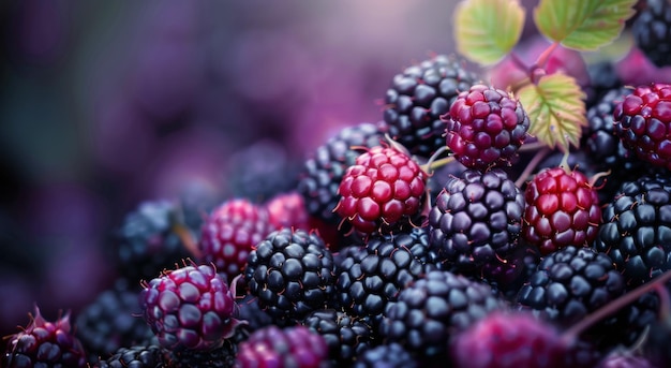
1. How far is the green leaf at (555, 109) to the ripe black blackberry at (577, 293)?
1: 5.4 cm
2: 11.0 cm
1
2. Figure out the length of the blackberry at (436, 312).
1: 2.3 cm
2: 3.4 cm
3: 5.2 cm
1
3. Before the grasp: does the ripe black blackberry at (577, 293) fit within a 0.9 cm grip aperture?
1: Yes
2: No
2
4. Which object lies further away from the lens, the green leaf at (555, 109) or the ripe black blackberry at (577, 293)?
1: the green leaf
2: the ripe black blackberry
1
